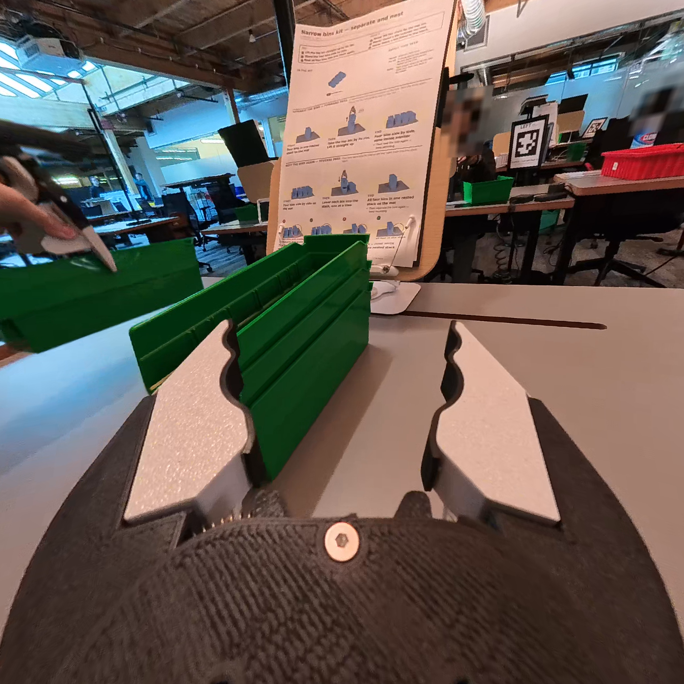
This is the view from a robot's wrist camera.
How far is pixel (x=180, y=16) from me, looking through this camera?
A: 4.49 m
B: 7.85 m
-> A
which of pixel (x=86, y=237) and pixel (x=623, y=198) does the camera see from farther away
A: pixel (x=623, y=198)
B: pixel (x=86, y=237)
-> A
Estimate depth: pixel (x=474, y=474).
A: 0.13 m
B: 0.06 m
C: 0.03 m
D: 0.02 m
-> B
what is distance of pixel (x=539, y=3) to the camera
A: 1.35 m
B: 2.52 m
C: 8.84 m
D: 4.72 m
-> D
